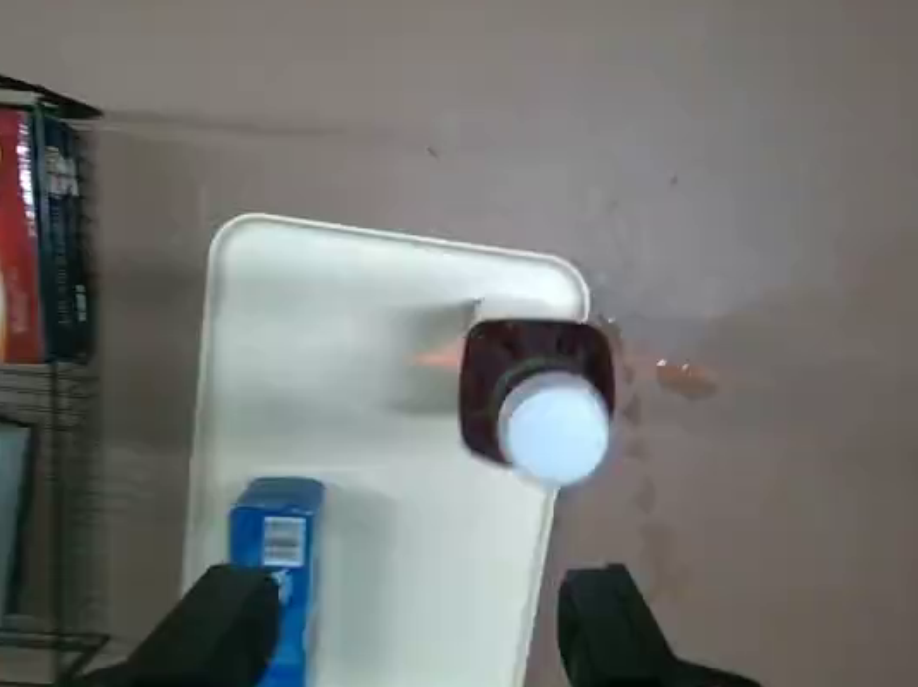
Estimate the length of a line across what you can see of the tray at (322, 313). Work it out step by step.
True size ≈ 27.0 cm
Edges: (193, 453), (552, 505)
Size in pixels = √((552 − 193)² + (505 − 453)²) = 363 px
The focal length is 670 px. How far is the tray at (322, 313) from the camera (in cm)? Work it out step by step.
Distance from the camera = focal length × true size ÷ size in pixels = 670 × 27.0 ÷ 363 = 49.8 cm
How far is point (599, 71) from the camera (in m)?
0.452
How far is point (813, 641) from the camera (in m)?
0.521
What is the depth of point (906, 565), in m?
0.511
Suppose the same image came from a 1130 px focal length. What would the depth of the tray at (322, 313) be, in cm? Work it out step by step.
Distance from the camera = focal length × true size ÷ size in pixels = 1130 × 27.0 ÷ 363 = 84.0 cm
